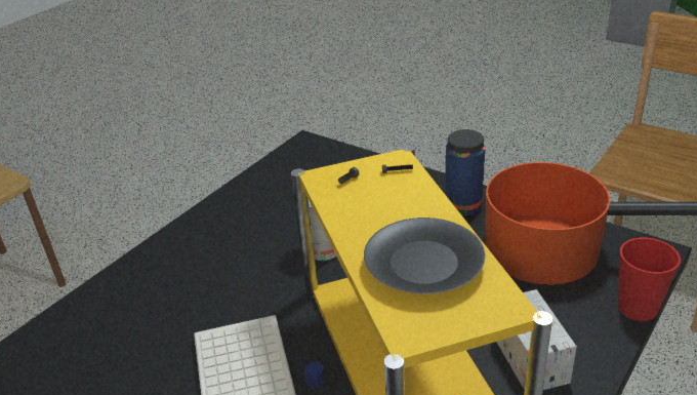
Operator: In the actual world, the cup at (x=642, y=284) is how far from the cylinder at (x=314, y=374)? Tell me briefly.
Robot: Approximately 0.50 m.
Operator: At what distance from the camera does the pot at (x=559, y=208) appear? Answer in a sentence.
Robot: I'd say 1.33 m.
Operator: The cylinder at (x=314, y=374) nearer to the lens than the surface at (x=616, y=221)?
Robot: Yes
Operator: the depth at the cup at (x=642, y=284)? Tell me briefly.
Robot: 1.07 m, roughly.
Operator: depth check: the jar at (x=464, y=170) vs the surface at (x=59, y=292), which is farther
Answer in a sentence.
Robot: The surface at (x=59, y=292) is more distant.
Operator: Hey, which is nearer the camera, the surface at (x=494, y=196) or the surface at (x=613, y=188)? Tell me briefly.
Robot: The surface at (x=494, y=196), I think.
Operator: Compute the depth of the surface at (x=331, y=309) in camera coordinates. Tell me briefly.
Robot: Roughly 1.16 m from the viewpoint.
